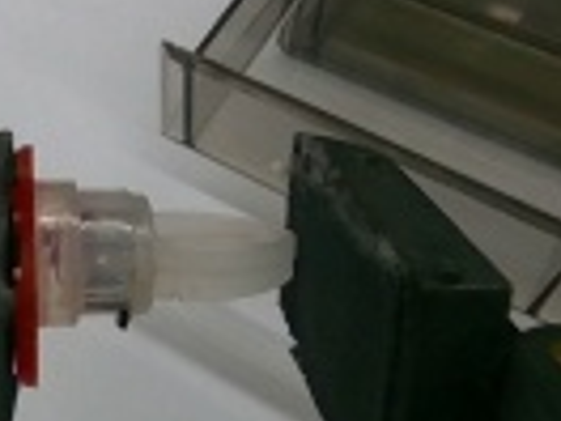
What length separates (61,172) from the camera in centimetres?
22.5

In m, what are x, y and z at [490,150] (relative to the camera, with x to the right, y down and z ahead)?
(0.050, -0.015, 0.246)

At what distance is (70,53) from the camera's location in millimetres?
248

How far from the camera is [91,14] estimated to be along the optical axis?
258 millimetres

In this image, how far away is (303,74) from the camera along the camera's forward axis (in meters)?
0.253

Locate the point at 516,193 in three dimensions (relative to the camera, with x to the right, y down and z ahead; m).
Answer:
(0.054, -0.005, 0.239)

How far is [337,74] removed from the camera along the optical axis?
25.3 cm

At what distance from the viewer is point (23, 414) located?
0.189m

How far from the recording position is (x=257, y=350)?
206mm

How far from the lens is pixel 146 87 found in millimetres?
244

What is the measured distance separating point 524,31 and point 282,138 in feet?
0.241

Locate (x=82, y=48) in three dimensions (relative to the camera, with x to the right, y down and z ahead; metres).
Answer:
(-0.055, -0.045, 0.249)

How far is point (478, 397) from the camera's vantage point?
0.245ft
